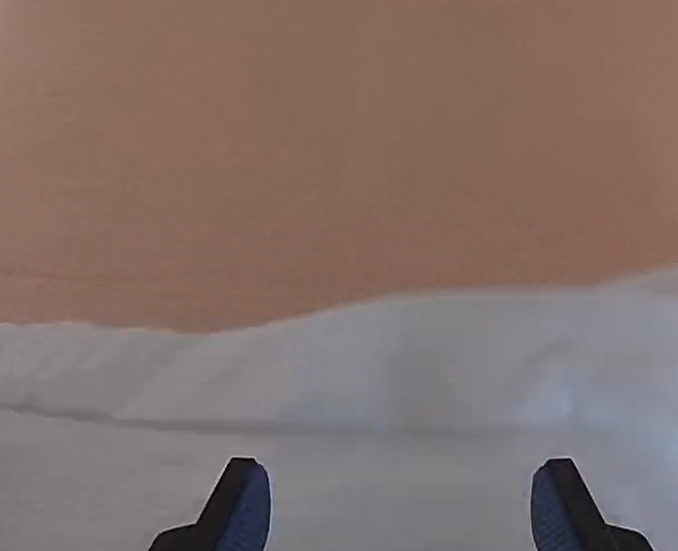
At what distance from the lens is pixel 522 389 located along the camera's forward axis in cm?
15.5

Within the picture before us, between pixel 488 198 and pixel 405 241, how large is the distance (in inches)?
1.16

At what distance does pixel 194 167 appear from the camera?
0.238 metres

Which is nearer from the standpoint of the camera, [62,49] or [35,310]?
[35,310]

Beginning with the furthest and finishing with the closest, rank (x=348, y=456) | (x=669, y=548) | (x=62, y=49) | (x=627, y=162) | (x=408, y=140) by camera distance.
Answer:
(x=62, y=49)
(x=408, y=140)
(x=627, y=162)
(x=348, y=456)
(x=669, y=548)

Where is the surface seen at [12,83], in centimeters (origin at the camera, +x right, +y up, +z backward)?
(-19.6, 11.5, -33.1)

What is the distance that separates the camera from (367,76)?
0.790 ft

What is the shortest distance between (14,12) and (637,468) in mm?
475

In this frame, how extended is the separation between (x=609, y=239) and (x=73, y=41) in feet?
1.030

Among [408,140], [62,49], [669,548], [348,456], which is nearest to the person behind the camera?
[669,548]

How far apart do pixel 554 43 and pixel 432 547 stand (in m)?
0.190

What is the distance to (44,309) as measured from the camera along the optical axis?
0.221m

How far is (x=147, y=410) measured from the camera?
18.2 centimetres

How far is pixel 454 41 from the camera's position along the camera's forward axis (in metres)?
0.241

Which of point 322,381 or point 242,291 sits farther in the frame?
point 242,291

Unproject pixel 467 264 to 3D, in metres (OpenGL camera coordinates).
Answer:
(0.038, 0.003, -0.183)

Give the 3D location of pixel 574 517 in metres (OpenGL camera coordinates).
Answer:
(0.036, -0.037, -0.087)

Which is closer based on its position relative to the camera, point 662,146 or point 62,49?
point 662,146

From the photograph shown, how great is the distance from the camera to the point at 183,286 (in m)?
0.208

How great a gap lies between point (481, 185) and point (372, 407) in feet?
0.266

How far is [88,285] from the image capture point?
0.220 meters

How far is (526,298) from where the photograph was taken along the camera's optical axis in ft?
0.562

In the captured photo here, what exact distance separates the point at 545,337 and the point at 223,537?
0.106m
